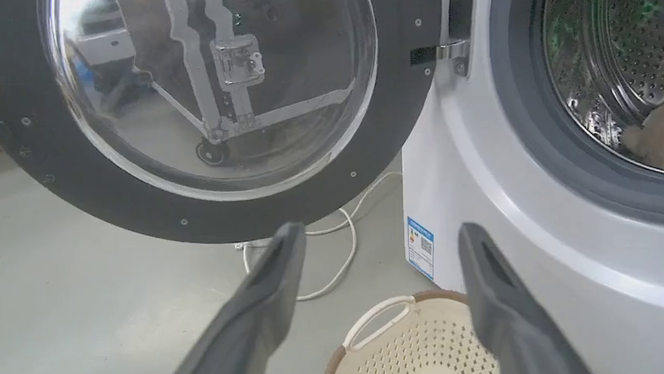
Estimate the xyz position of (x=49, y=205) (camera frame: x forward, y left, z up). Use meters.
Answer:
(1.210, 0.837, -0.057)

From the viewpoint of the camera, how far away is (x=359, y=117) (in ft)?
1.254

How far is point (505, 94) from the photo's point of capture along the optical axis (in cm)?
42.8

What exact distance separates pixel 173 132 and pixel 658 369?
21.26 inches

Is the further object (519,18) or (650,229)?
(519,18)

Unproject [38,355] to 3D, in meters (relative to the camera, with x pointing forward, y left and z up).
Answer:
(0.719, 0.535, -0.307)

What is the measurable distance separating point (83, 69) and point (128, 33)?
0.053m

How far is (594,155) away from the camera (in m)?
0.408

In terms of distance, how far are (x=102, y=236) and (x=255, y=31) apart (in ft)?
2.933

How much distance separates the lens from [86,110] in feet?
1.212

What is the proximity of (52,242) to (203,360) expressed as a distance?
47.05 inches

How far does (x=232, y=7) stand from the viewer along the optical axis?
0.343m

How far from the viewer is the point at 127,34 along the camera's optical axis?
1.141 ft

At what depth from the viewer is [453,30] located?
1.486ft

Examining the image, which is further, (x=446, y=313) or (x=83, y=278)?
(x=83, y=278)

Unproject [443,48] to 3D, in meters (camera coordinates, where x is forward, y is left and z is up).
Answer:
(0.449, -0.130, 0.161)

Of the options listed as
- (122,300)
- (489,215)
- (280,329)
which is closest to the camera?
(280,329)

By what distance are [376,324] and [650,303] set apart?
0.383 meters

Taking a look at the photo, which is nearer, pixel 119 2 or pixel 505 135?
pixel 119 2

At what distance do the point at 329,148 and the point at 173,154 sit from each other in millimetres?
145

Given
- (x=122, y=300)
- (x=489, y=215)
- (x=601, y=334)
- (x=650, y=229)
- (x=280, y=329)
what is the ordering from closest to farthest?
(x=280, y=329), (x=650, y=229), (x=601, y=334), (x=489, y=215), (x=122, y=300)

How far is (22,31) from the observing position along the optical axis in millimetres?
344

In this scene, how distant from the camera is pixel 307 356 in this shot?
0.632 meters
